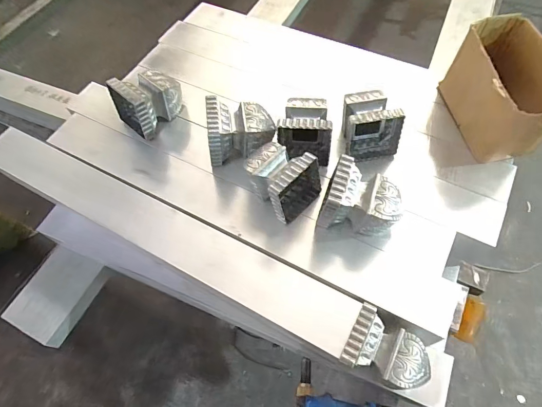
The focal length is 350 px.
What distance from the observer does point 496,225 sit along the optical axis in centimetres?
65.0

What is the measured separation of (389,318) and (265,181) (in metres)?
0.332

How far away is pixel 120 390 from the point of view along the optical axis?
1.272 m

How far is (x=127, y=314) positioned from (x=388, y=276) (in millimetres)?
1106

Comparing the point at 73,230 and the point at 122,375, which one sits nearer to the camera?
the point at 73,230

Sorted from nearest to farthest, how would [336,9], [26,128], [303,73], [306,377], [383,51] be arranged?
[306,377] < [303,73] < [26,128] < [336,9] < [383,51]

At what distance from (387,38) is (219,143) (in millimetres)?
1823

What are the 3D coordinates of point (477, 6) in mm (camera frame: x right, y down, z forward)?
(697, -665, 1167)

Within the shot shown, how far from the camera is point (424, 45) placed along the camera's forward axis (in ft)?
6.601

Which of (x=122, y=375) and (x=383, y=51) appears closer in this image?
(x=122, y=375)

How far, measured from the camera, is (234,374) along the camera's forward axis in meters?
1.295

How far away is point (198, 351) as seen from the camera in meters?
1.324

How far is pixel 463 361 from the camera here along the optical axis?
1264 mm

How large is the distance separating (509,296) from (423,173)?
855 millimetres

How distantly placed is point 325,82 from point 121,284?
43.40 inches

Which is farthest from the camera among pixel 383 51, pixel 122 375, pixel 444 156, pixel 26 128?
pixel 383 51

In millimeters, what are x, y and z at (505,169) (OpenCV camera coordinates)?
(473, -68, 696)

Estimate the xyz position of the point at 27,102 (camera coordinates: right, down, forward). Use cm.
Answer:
(-73.6, -30.7, 109.4)

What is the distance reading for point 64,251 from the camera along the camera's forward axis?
2.888 ft

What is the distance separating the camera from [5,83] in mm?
1070

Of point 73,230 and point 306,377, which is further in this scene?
point 73,230

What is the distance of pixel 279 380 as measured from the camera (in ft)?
4.091

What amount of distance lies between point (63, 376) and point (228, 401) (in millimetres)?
605
